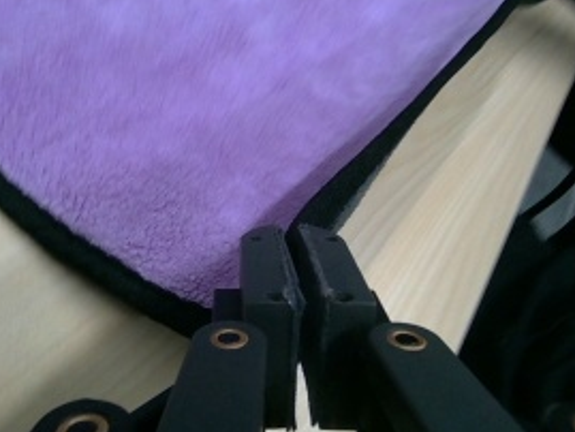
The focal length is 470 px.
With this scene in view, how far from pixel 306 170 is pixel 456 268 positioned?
83mm

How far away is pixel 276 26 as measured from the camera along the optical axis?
0.768ft

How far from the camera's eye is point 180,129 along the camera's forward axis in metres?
0.18

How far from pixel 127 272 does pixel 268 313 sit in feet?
0.21

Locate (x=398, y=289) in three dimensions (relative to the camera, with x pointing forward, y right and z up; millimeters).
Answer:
(191, 45, -30)

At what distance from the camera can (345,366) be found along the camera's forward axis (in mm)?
79

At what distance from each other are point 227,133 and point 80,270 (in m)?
0.08

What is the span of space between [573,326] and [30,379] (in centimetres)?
32.5

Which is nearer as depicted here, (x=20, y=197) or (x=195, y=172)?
(x=20, y=197)

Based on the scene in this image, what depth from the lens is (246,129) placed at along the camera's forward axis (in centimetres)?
19.1

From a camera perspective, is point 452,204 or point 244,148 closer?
point 244,148

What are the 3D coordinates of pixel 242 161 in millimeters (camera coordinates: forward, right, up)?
(181, -18, 21)

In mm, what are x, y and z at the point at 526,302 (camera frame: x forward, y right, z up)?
(324, 161, -59)

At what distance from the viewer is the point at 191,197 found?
0.531ft

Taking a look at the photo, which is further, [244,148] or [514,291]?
[514,291]

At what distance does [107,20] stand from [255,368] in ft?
0.58

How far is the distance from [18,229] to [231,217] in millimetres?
69

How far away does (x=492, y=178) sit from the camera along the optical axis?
0.27 m

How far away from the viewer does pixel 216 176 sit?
17.2cm

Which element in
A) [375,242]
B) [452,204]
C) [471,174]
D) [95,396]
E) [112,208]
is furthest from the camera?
[471,174]

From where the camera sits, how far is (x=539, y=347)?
1.002ft

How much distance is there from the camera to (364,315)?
79 millimetres

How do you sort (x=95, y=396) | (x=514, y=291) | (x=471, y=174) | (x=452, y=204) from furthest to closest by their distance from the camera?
1. (x=514, y=291)
2. (x=471, y=174)
3. (x=452, y=204)
4. (x=95, y=396)
